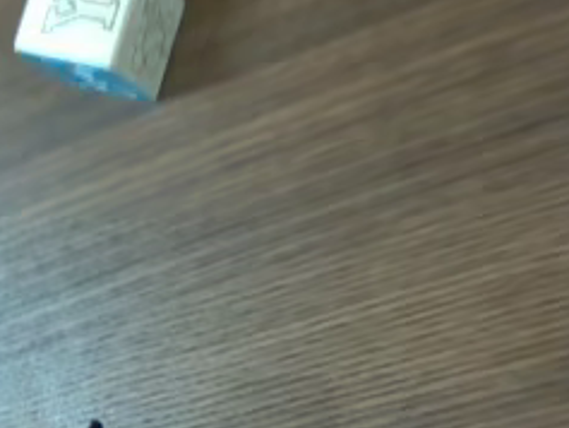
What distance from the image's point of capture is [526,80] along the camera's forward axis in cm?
19.0

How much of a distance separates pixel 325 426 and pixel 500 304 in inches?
2.00

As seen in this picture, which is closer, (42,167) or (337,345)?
(337,345)

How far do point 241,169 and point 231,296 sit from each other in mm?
33

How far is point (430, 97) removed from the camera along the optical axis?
19.5cm

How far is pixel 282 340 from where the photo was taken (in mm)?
196

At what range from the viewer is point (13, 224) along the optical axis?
0.220 meters

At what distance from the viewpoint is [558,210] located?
18.4 cm

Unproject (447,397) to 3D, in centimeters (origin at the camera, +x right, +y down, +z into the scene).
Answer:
(3.8, 4.3, 18.5)

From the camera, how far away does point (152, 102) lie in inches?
8.41

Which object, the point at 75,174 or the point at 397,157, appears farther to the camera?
the point at 75,174

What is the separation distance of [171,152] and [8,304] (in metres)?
0.063

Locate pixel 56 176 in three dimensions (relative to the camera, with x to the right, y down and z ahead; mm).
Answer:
(-65, -11, 218)

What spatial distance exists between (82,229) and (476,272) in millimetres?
105

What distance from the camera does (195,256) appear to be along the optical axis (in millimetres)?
205

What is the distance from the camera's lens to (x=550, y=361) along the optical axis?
0.591ft

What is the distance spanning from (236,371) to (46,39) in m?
0.096

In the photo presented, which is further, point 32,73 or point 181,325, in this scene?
point 32,73

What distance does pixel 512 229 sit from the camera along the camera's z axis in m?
0.186

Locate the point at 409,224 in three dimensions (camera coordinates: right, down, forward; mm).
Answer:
(30, 3, 192)

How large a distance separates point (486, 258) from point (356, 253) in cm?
3.1
